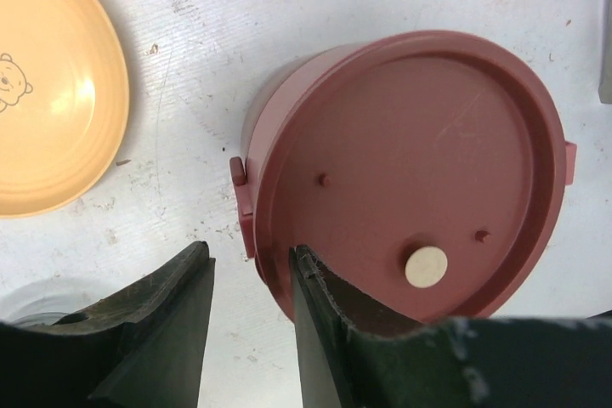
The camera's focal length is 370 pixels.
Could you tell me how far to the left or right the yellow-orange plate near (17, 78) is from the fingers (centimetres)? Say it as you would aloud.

left eighteen centimetres

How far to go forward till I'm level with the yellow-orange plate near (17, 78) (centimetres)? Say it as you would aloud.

sixteen centimetres

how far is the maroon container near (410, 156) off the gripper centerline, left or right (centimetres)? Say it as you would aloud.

right seven centimetres

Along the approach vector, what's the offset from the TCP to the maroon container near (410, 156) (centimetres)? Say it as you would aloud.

four centimetres

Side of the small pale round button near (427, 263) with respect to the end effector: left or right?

right

